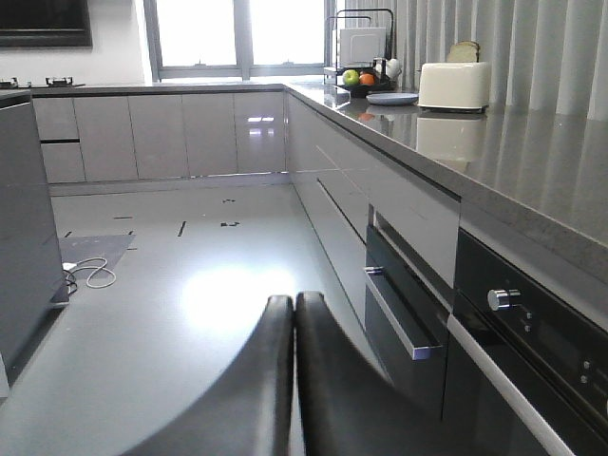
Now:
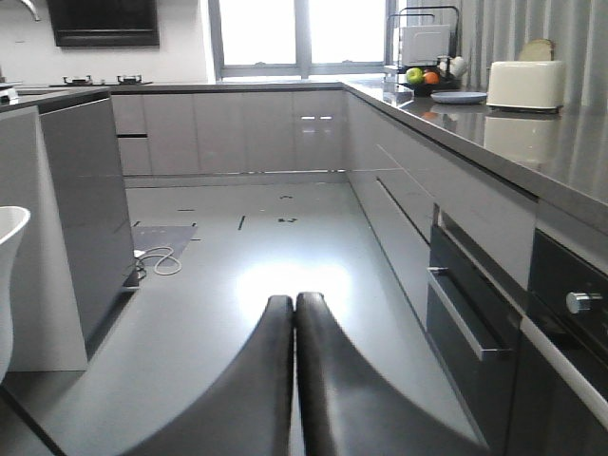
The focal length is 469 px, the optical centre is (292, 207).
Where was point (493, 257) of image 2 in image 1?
[423, 257]
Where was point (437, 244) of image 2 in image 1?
[372, 244]
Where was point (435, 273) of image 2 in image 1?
[371, 273]
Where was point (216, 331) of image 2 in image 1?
[153, 343]
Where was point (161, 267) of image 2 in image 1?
[93, 280]
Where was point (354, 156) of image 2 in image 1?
[297, 157]
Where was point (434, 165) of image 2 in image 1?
[368, 166]
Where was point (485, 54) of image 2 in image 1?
[419, 56]
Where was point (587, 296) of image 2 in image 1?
[506, 293]
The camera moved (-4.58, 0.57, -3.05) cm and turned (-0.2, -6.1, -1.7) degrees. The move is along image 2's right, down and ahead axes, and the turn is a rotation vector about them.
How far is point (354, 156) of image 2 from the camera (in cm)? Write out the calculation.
Same point in image 1: (297, 157)
Lens distortion: small
Without the rotation = (297, 157) rotated by (0.2, 6.1, 1.7) degrees = (349, 156)
Disparity in x = 349 - 354 = -5 px, too small to triangulate
Depth by eye ≈ 332.5 cm
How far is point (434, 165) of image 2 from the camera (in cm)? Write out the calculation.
Same point in image 1: (368, 166)
Lens distortion: small
Without the rotation = (368, 166) rotated by (0.2, 6.1, 1.7) degrees = (422, 166)
Disparity in x = 422 - 434 = -12 px
Pixels from centre = 422 - 292 = 130 px
Depth = (focal length * move right - pixels from centre * move ahead) / disparity = (469 * (-4.58) - 130 * (-3.05)) / (-12) = (-2148.02 - (-396.5)) / (-12) = -1751.52 / (-12) = 146.0 cm
